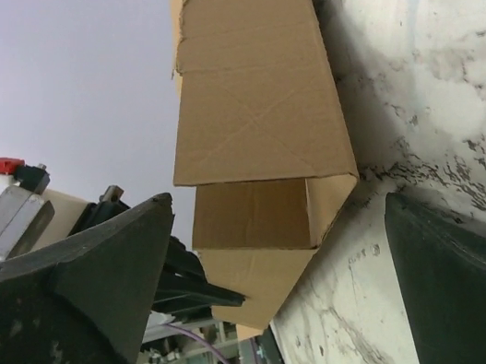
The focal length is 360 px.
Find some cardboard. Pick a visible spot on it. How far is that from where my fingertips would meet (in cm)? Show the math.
Where the fingertips would meet: pixel (278, 200), depth ~ 14.9 cm
Cardboard: pixel (266, 154), depth ~ 12.6 cm
Ahead = object depth - fingertip depth = 12.6 - 14.9 = -2.3 cm
Right of the fingertips ~ -0.3 cm
Down from the fingertips ~ -1.9 cm
Straight-line distance = sqrt(ahead**2 + right**2 + down**2) = sqrt((-2.3)**2 + (-0.3)**2 + (-1.9)**2) = 3.0 cm
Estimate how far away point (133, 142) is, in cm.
87.5
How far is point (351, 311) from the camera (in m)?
0.214
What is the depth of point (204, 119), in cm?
13.5
